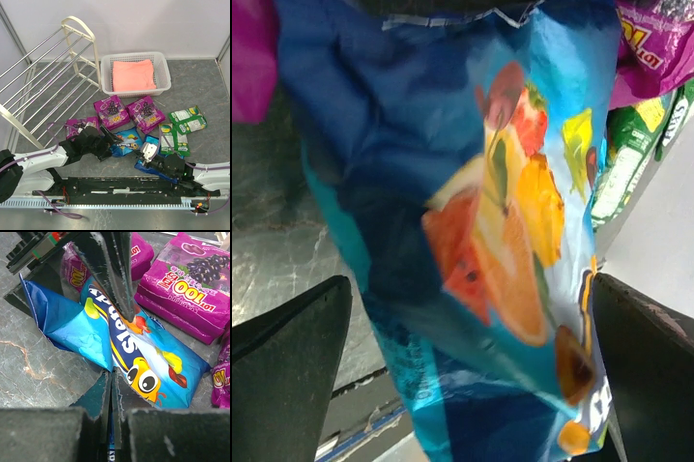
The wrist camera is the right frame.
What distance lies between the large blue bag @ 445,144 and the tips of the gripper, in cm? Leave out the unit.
6.1
